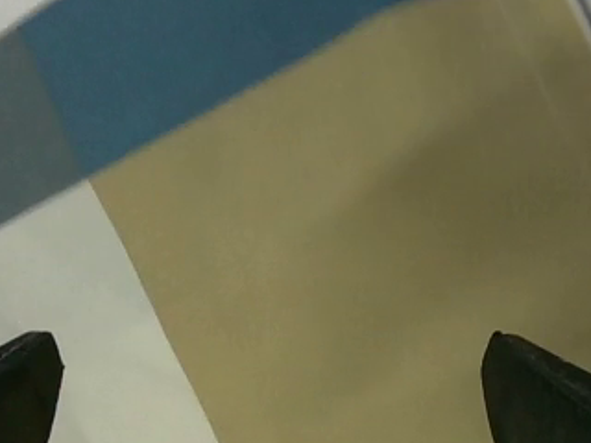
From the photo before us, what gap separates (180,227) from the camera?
268mm

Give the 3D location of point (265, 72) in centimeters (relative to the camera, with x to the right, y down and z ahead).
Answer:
(-1.1, -5.2, 25.9)

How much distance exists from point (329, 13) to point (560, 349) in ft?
0.449

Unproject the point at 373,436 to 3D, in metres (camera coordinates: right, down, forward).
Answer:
(0.028, 0.077, 0.258)

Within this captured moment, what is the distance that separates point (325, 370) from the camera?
0.856 feet

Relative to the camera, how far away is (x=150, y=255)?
0.270 m

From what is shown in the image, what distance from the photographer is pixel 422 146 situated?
24.9cm

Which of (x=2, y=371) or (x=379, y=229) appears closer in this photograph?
(x=2, y=371)

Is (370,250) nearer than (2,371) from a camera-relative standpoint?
No

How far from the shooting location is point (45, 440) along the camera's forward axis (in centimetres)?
13.9

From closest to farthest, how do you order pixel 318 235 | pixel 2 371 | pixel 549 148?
pixel 2 371
pixel 549 148
pixel 318 235

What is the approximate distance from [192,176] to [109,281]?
5.2 cm

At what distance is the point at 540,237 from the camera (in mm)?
241

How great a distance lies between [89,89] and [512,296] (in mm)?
171

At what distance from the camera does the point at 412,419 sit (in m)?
0.254

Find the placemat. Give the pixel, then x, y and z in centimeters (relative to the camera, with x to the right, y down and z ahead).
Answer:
(385, 231), at (3.1, 0.4, 25.3)

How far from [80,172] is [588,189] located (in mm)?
180

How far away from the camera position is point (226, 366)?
266 millimetres
